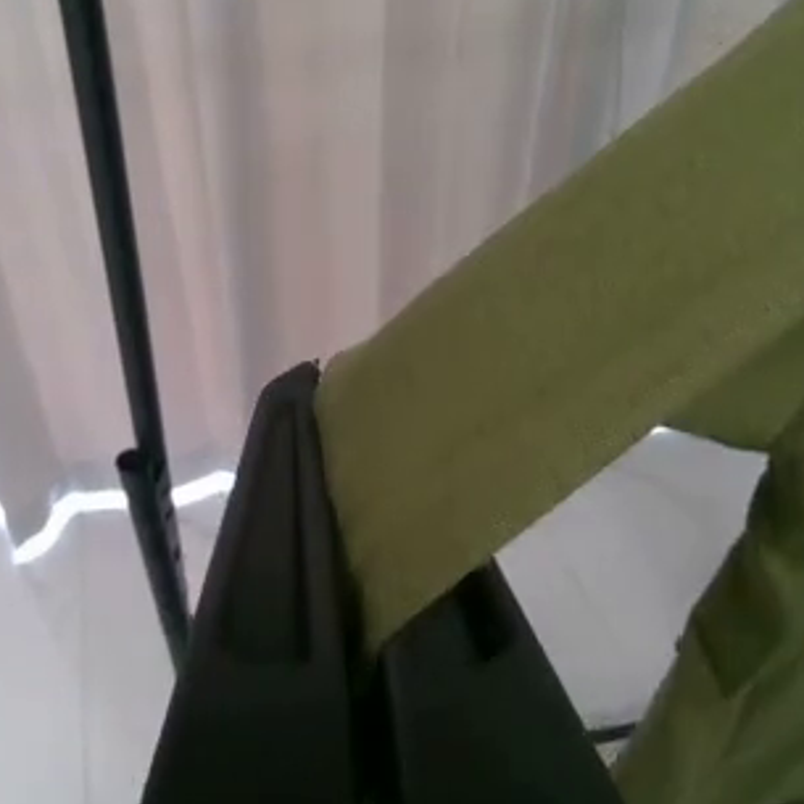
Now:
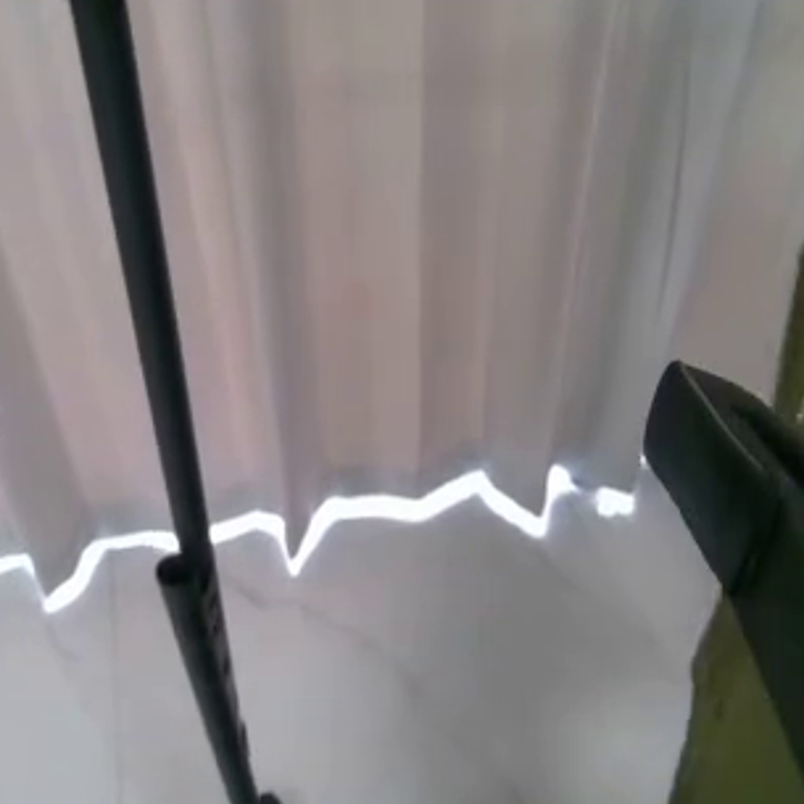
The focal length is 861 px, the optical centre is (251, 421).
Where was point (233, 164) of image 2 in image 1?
[203, 130]
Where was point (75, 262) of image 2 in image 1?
[54, 218]
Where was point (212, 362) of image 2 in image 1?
[181, 318]
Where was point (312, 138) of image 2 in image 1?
[277, 108]
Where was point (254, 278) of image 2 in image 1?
[221, 238]
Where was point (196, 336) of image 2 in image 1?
[166, 292]
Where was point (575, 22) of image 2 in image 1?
[521, 8]
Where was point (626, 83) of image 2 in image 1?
[567, 66]
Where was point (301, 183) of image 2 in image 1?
[267, 150]
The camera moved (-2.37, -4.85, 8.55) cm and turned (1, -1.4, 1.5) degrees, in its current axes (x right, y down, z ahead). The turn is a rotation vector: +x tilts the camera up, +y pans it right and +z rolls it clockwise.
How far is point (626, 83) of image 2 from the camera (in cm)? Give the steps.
In image 1: (567, 66)
Lens distortion: small
With the camera's turn undone = (567, 66) rotated by (-1, 1.4, -1.5) degrees = (579, 72)
Disparity in x = 579 - 626 = -47 px
Pixels from centre = 579 - 251 = 328 px
Depth = (focal length * move right - pixels from centre * move ahead) / disparity = (861 * (-2.37) - 328 * 8.55) / (-47) = (-2040.57 - 2804.4) / (-47) = -4844.97 / (-47) = 103.1 cm
